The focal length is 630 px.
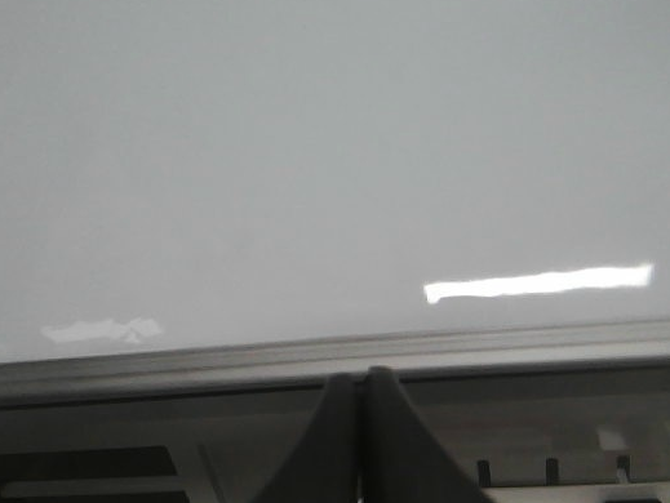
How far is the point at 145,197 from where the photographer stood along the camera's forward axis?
334 mm

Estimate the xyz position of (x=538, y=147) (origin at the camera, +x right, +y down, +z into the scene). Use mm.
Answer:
(94, -48, 288)

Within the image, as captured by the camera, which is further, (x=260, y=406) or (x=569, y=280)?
(x=260, y=406)

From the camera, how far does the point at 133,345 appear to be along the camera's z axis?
0.330 meters

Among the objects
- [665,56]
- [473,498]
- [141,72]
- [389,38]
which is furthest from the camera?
[141,72]

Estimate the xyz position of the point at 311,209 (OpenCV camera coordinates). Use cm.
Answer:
(-1.1, -2.1, 31.2)

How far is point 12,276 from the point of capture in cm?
34.8

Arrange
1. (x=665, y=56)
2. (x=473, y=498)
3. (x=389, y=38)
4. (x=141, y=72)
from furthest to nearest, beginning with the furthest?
(x=141, y=72)
(x=389, y=38)
(x=665, y=56)
(x=473, y=498)

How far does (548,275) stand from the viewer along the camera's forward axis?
0.285 meters

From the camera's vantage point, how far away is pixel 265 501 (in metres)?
0.075

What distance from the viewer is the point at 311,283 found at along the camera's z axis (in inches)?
12.20

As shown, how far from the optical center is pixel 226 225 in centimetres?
32.2

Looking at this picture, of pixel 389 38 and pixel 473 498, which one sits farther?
pixel 389 38

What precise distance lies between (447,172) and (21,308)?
23.4cm

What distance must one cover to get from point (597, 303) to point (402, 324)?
88mm

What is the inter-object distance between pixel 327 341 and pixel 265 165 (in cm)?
9.3

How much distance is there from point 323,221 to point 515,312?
10.1cm

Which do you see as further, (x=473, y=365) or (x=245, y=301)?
(x=245, y=301)

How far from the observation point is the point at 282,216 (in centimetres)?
31.5

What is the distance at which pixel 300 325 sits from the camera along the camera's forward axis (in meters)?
0.310

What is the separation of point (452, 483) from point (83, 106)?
324 millimetres

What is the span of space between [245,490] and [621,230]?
10.89 inches

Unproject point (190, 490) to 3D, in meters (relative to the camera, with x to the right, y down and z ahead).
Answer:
(-0.091, 0.151, 0.408)
